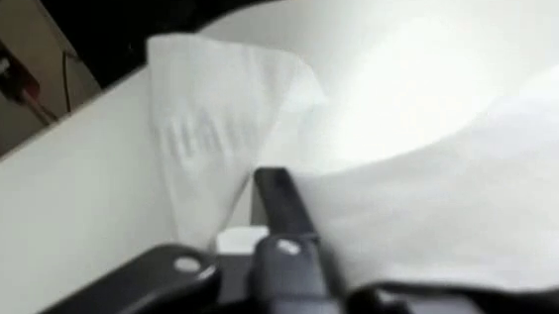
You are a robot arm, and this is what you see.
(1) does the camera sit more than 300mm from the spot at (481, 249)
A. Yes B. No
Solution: B
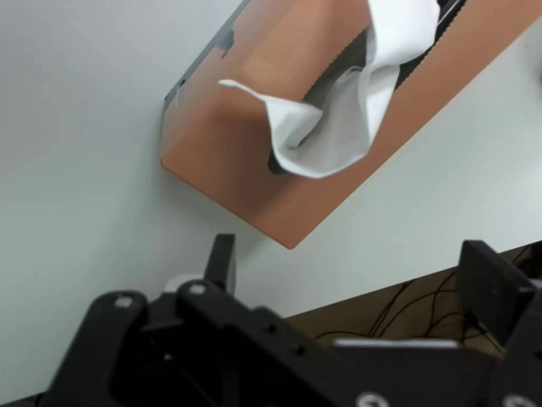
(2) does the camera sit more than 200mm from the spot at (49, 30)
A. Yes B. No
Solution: A
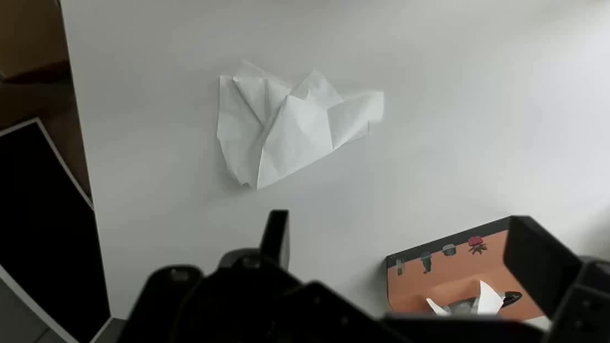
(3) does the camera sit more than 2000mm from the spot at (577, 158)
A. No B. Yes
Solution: A
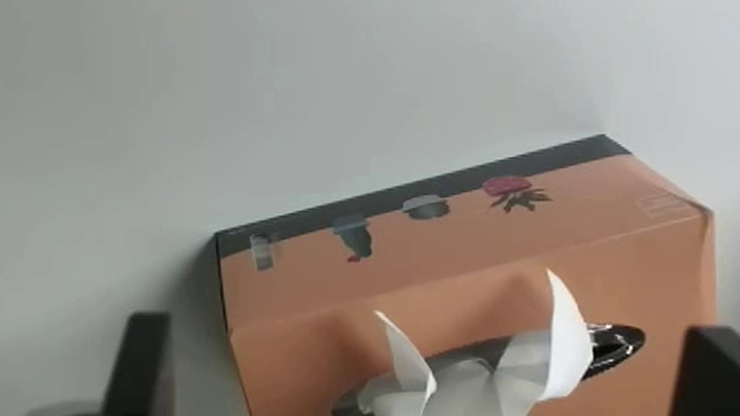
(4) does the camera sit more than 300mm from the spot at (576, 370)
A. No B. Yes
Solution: B
